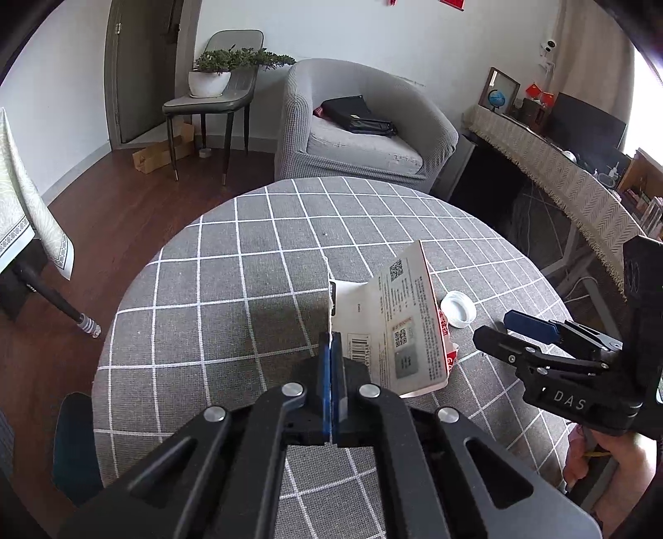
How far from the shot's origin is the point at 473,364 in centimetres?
16.0

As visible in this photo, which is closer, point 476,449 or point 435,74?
point 476,449

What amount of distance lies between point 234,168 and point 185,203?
406 mm

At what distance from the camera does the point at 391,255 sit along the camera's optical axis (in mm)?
220

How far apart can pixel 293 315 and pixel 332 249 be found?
7.2 centimetres

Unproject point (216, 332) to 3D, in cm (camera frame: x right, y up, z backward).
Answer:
(-6.8, -3.5, -14.1)

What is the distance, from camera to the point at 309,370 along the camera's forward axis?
93 millimetres

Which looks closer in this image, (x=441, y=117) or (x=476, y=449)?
(x=476, y=449)

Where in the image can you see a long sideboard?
(572,187)

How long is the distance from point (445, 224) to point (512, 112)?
5.173 ft

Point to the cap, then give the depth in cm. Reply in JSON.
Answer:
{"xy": [458, 309], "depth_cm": 19.3}

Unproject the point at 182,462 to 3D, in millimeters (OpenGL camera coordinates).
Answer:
(-40, -52, -47)

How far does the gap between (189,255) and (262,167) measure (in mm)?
1321

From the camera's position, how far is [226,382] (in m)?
0.12

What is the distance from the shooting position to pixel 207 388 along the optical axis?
0.386ft

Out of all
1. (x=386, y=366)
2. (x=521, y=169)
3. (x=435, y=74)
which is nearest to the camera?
(x=386, y=366)

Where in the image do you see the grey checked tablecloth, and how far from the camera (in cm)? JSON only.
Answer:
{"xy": [232, 290], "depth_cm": 16.3}

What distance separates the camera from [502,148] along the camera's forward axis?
92.2 centimetres

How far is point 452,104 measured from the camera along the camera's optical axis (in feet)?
3.78

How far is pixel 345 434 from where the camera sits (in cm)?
6.5
